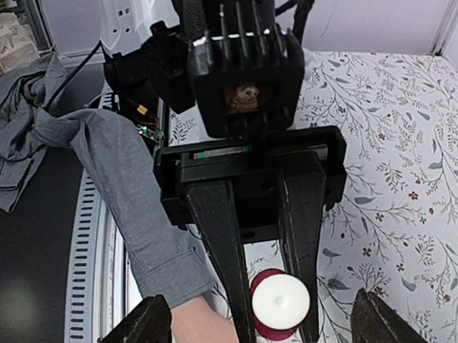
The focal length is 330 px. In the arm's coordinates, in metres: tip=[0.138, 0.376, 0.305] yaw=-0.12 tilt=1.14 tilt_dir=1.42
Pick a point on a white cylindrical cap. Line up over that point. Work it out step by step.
White cylindrical cap: pixel (282, 297)
Spot straight below the gripper: (254, 324)
Error right in the image ≈ 0.010 m
Error up in the image ≈ 0.010 m
Image right, in the arm's axes = (cos(yaw), sin(yaw)) = (cos(-0.12), sin(-0.12)) = (0.993, -0.120)
Image up, in the arm's axes = (-sin(yaw), cos(yaw)) = (0.120, 0.993)
Move = error right × image right + error up × image up = 0.010 × (0.993, -0.120) + 0.010 × (0.120, 0.993) = (0.011, 0.009) m
Goal = tip + move = (0.138, 0.376) + (0.011, 0.009) = (0.149, 0.385) m
Distance to move = √(0.011² + 0.009²) = 0.014 m
Lined up before the move (within 0.02 m)? 0.014 < 0.02, so yes
